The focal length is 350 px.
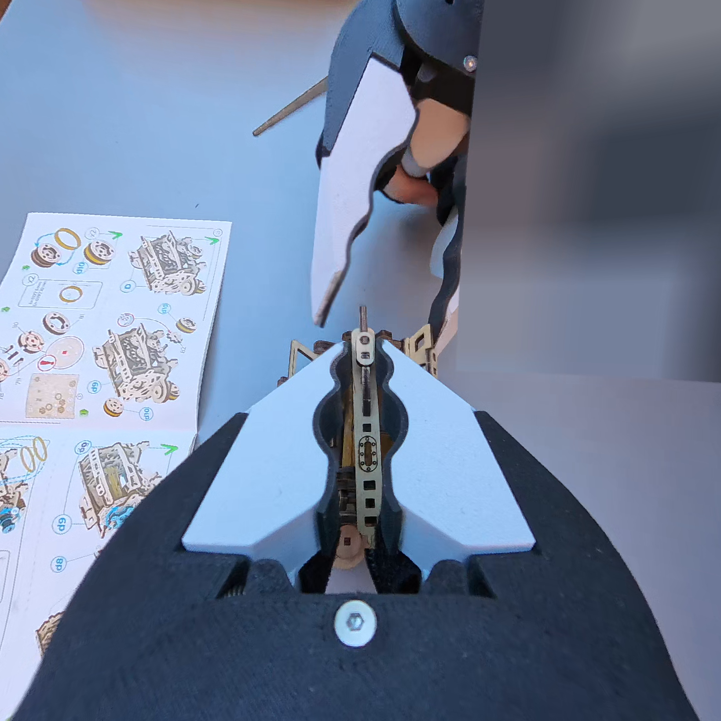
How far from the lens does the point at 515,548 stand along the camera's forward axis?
0.061 meters

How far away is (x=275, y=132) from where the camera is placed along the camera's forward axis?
293 millimetres

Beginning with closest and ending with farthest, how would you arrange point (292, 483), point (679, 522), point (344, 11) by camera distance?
point (292, 483)
point (679, 522)
point (344, 11)

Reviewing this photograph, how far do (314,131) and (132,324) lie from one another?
20.3cm

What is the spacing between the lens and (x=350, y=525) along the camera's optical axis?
14.6 cm

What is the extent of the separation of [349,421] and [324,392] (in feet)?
0.113

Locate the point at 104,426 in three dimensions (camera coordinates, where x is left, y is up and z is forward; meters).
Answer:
(0.150, -0.040, 0.209)

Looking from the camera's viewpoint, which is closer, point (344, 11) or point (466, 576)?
point (466, 576)

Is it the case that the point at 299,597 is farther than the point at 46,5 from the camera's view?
No

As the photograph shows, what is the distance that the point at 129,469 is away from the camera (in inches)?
7.73

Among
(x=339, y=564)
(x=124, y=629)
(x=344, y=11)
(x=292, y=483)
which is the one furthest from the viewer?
(x=344, y=11)

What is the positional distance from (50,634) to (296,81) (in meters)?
0.409

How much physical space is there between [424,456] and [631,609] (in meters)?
0.043

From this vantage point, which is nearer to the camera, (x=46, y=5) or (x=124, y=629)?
(x=124, y=629)

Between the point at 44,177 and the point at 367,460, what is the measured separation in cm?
32.4

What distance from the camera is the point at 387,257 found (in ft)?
0.838

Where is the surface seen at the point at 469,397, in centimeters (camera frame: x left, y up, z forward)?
(-6.9, -2.4, 22.2)

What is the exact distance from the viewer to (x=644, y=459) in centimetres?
21.0

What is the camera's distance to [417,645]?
46 millimetres

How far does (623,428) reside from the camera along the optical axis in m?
0.216

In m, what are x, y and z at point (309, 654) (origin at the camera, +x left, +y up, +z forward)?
(0.007, -0.039, 0.045)

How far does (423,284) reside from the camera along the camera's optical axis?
248mm

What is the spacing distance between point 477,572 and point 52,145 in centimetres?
39.1
